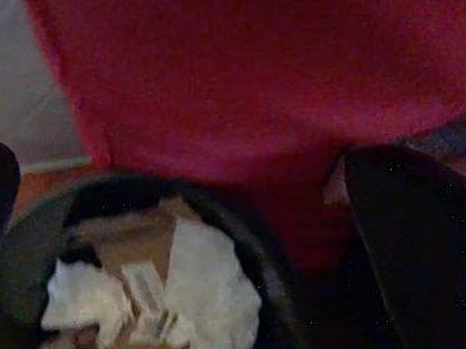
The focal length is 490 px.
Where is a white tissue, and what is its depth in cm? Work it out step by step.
Position in the image: (86, 295)
Opposite edges: (48, 286), (123, 325)
Apparent size = sqrt((123 - 48)**2 + (325 - 286)**2) = 85 px
Real size ~ 9.2 cm
Distance = focal length * real size / apparent size = 490 * 9.2 / 85 = 53.0 cm
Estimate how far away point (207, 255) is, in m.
0.470
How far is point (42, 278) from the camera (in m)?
0.514
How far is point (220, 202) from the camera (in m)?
0.430
